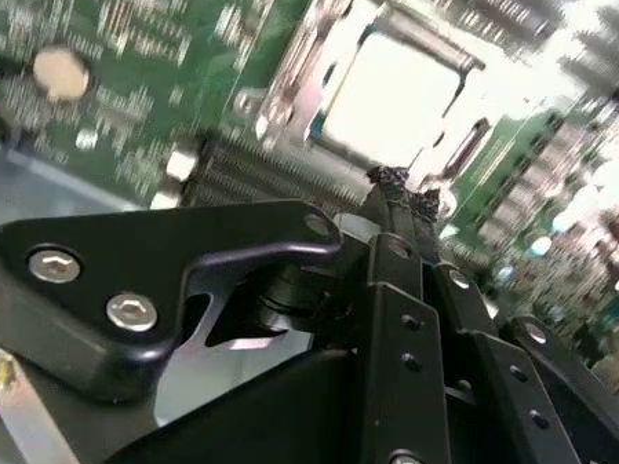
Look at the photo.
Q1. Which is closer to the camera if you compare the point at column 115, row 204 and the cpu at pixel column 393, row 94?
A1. the cpu at pixel column 393, row 94

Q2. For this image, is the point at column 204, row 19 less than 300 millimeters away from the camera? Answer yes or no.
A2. yes

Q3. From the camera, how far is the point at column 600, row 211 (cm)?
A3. 23.0 centimeters

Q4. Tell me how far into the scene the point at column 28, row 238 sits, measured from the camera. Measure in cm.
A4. 7.8 centimeters

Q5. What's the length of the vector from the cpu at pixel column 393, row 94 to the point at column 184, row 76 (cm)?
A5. 8.1 centimeters

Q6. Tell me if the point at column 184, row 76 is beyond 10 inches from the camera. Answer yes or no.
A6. no

